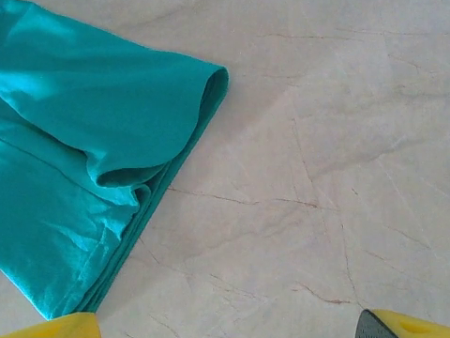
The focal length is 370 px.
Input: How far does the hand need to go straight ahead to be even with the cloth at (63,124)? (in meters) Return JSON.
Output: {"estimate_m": 0.209}
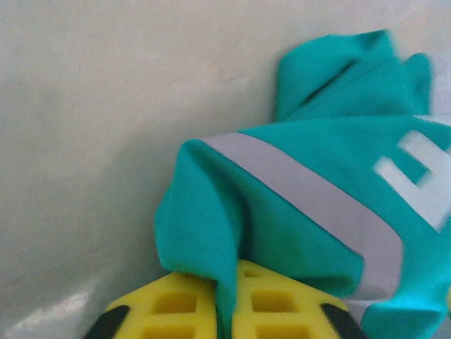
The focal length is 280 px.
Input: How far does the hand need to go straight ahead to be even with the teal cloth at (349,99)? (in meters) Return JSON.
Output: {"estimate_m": 0.051}
